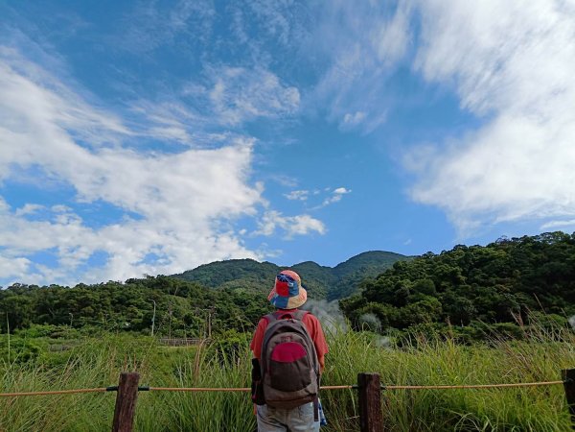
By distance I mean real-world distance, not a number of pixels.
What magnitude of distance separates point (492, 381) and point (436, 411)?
87 cm

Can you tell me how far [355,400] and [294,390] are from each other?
69.3 inches

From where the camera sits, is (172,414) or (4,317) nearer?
(172,414)

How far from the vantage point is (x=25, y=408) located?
11.8ft

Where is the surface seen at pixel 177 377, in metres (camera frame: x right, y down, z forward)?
(-1.11, 1.63, 4.24)

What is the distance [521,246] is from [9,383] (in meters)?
29.8

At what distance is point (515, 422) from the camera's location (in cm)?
331

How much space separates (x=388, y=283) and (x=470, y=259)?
6352 mm

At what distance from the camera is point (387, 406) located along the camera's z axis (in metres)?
3.75

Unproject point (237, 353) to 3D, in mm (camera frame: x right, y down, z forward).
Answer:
(-554, 1514, 4625)

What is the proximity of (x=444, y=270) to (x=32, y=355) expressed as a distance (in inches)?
915

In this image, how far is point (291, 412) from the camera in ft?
8.42

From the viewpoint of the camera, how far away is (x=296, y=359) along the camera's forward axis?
2.41m

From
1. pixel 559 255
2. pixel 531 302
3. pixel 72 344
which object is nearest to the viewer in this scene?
pixel 72 344

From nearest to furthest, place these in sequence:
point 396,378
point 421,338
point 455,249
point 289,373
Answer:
point 289,373 < point 396,378 < point 421,338 < point 455,249

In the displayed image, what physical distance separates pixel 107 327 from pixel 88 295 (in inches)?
682

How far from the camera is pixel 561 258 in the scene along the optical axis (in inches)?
892

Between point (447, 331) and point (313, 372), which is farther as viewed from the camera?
point (447, 331)

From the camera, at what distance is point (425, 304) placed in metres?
19.8

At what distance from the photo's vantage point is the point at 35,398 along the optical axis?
3.68m

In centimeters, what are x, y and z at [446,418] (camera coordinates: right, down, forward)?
(137, 175, 364)

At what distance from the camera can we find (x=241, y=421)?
11.6 feet

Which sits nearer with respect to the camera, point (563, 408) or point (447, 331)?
point (563, 408)
